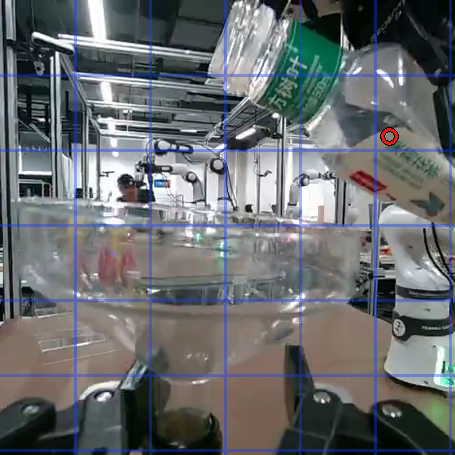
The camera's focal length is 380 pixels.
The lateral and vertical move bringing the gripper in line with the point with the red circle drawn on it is 79 mm to the right and 97 mm up.
